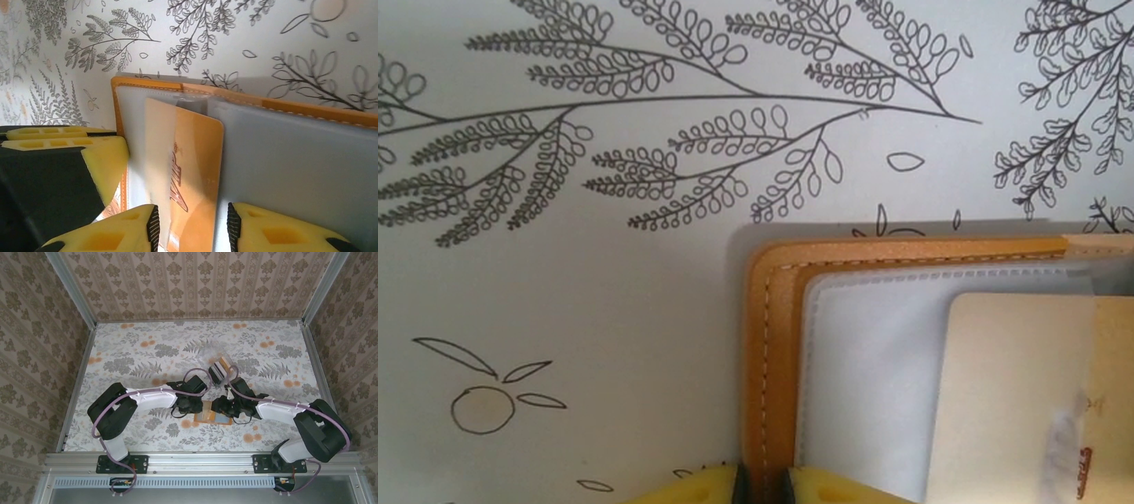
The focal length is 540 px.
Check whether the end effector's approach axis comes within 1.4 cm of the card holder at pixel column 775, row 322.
nope
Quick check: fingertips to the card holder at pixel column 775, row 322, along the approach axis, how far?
0.5 cm
